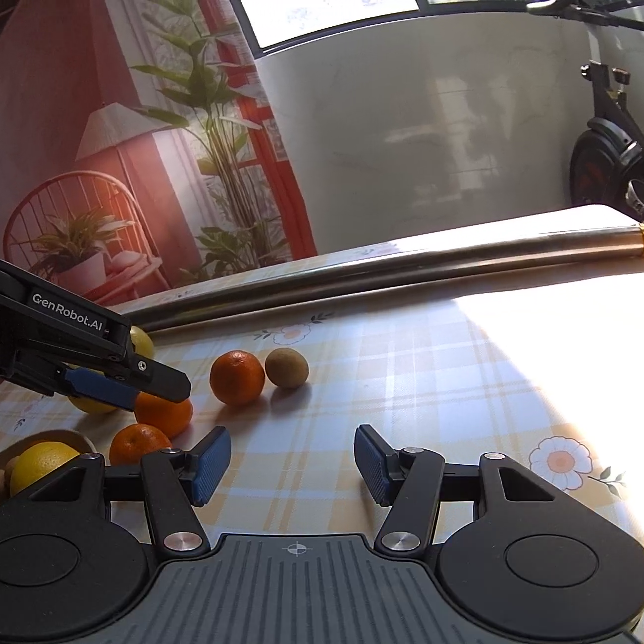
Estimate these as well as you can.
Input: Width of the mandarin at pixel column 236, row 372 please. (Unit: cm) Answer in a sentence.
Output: Edge to edge, the mandarin at pixel column 236, row 372 spans 3.6 cm.
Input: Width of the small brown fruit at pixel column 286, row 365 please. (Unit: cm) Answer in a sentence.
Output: Edge to edge, the small brown fruit at pixel column 286, row 365 spans 2.7 cm.
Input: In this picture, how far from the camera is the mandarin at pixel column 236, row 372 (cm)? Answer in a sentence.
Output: Seen from the camera, the mandarin at pixel column 236, row 372 lies at a depth of 22.5 cm.
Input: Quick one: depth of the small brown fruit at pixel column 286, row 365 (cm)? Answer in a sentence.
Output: The range from the camera to the small brown fruit at pixel column 286, row 365 is 22.7 cm.
